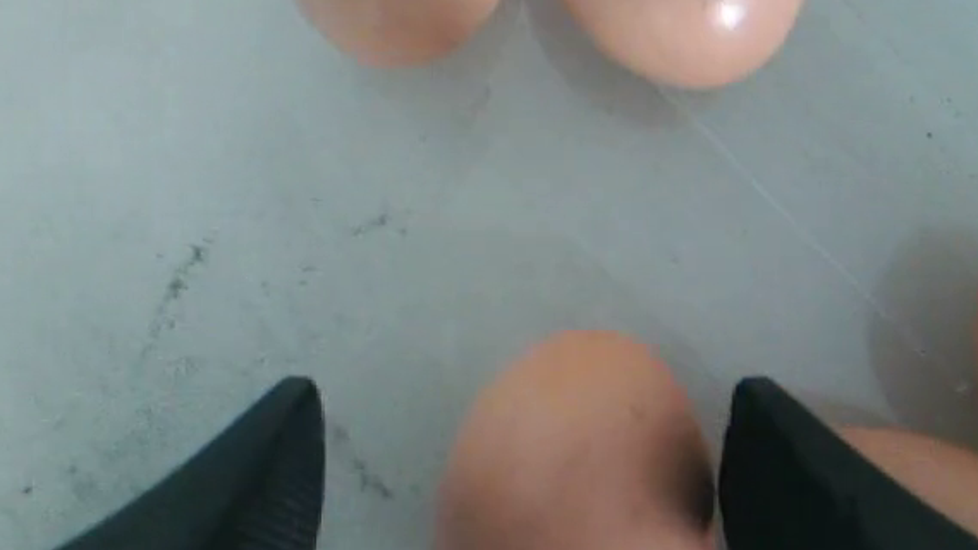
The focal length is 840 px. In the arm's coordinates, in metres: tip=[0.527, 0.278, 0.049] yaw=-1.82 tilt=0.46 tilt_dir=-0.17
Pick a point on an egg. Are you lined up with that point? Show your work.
Egg: pixel (580, 490)
Going straight down, the gripper lands at: (529, 435)
Gap right in the image: about 0.006 m
Gap up in the image: about -0.005 m
Image right, in the arm's axes = (cos(yaw), sin(yaw)) = (cos(-1.82), sin(-1.82)) = (-0.247, -0.969)
Image up, in the arm's axes = (-sin(yaw), cos(yaw)) = (0.969, -0.247)
Move = gap right * image right + gap up * image up = 0.006 * (-0.247, -0.969) + (-0.005) * (0.969, -0.247) = (-0.006, -0.005) m
Target = tip + move = (0.527, 0.278) + (-0.006, -0.005) = (0.521, 0.273) m
Length of the move = sqrt((-0.006)^2 + (-0.005)^2) = 0.008 m
Lined up (within 0.02 m)? 0.008 < 0.02, so yes
